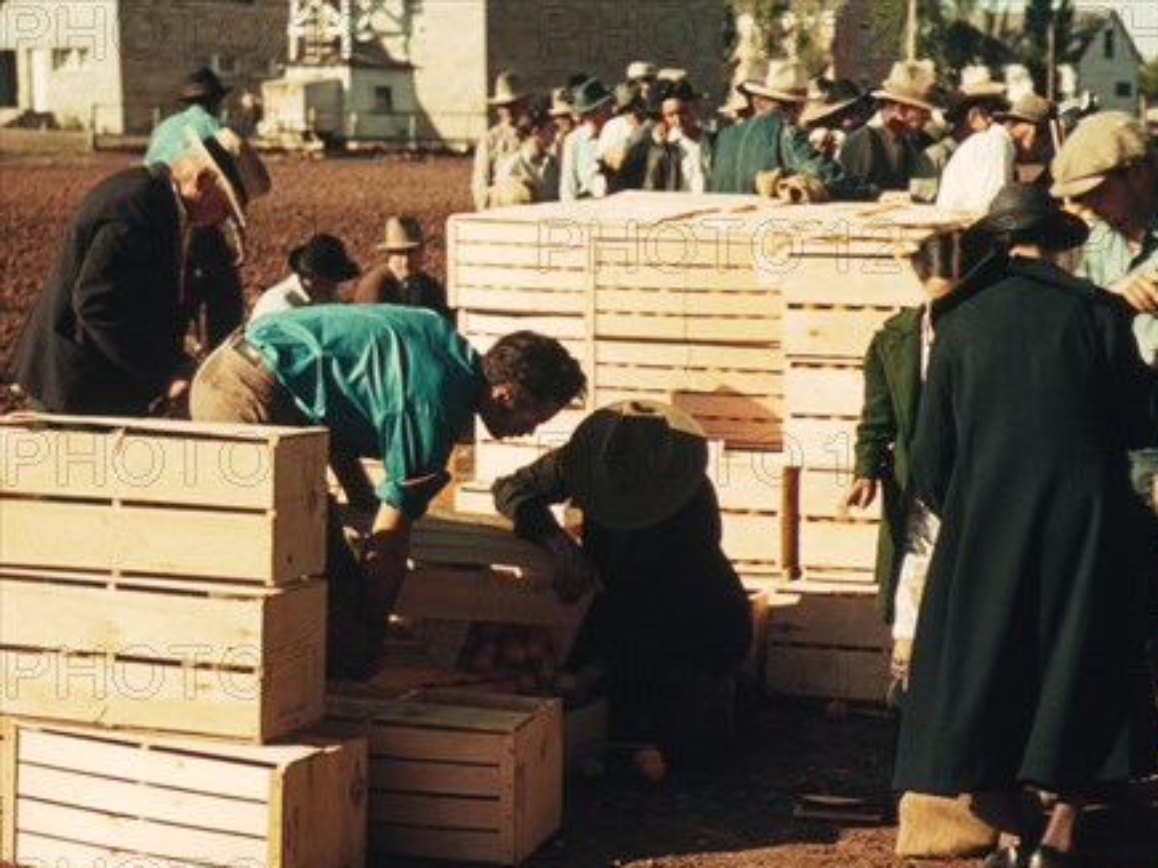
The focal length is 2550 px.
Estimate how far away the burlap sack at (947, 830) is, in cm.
764.8
